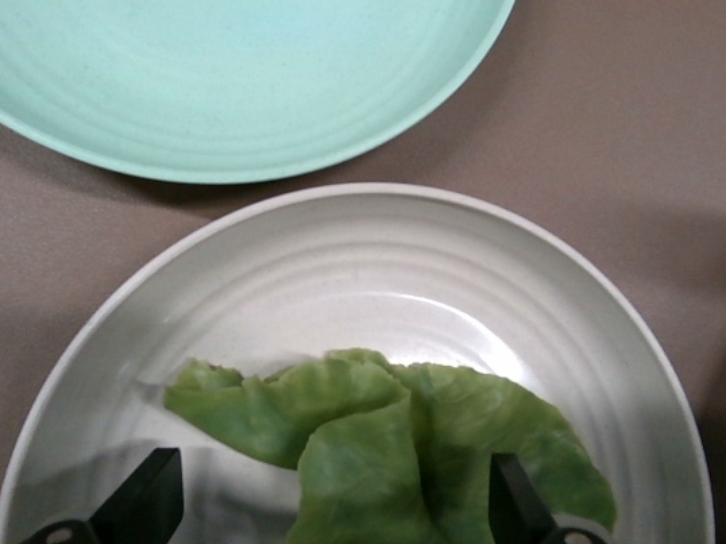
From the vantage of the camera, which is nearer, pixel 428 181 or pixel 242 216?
pixel 242 216

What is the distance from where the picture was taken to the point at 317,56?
16.9cm

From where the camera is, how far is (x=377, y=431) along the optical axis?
0.140 metres

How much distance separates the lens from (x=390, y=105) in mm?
159

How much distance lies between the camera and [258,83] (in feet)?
0.544

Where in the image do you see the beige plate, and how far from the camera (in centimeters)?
(379,254), 16.1 centimeters

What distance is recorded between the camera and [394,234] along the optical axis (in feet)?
0.520

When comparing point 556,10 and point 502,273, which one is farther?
point 556,10

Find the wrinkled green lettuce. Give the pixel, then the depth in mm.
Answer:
(401, 455), 141 mm

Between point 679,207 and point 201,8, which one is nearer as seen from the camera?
point 201,8

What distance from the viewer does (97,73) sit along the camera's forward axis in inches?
6.20

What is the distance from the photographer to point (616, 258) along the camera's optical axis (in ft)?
0.600

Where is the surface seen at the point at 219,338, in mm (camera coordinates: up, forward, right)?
(-20, 157, -43)

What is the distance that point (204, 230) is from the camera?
139mm

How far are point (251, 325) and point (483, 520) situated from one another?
0.091 meters

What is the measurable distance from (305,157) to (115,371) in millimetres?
79

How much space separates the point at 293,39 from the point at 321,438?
123 mm

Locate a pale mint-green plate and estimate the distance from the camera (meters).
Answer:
(230,60), 0.166 meters

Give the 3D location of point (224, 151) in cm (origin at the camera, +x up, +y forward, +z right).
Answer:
(3.5, 15.4, -4.1)

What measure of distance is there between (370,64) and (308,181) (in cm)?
4.3
